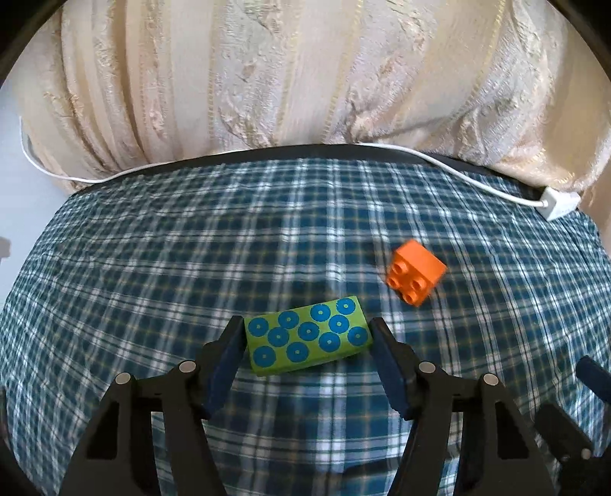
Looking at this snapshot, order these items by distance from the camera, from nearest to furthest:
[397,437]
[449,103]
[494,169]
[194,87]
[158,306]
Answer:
[397,437]
[158,306]
[449,103]
[194,87]
[494,169]

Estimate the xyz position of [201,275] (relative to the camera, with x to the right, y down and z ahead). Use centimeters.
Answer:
(-8.2, 1.3, 17.1)

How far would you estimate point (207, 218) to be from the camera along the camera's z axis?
214 mm

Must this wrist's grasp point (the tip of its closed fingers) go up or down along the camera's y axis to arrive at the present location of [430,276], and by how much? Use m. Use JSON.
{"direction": "up", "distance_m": 0.024}

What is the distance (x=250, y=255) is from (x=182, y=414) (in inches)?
5.54

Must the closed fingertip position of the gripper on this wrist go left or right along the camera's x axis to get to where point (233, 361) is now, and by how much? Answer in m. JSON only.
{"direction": "left", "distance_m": 0.031}

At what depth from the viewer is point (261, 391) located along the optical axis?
0.115 meters

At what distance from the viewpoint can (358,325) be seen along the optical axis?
4.33 inches

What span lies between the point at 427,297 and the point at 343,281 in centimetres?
6.2

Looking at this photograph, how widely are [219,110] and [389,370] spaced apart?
13.34 inches

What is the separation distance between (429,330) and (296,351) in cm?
9.1

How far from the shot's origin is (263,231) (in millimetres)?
199

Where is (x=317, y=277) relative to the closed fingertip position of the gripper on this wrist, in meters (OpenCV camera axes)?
(0.008, -0.021, 0.034)

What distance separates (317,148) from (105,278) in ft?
1.004

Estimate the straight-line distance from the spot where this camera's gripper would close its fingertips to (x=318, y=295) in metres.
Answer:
0.028

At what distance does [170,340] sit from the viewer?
5.34 inches

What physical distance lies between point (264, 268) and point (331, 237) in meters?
0.060

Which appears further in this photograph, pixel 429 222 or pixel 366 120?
pixel 366 120

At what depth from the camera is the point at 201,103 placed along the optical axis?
0.244m

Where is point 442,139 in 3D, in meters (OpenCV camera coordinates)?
(0.191, -0.167, 0.258)

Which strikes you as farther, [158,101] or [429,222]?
[158,101]

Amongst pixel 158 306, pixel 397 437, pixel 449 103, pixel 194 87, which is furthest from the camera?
pixel 194 87

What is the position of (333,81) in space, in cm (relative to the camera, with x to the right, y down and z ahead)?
(3.3, -21.5, 22.4)

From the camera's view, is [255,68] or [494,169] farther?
[494,169]

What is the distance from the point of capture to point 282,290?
15.9 cm

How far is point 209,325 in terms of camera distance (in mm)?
144

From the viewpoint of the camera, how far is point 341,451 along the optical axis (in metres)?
0.090
